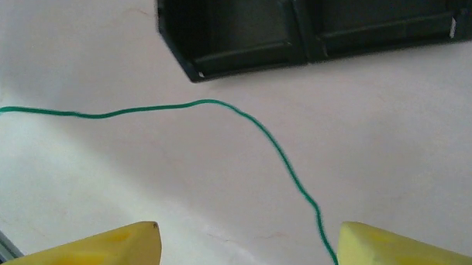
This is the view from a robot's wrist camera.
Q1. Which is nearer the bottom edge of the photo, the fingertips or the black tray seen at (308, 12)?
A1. the fingertips

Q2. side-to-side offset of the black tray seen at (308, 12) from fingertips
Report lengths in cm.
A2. 4.5 right

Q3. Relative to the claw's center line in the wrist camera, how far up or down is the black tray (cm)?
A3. 4.8 up

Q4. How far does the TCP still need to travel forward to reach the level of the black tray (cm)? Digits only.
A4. 17.4

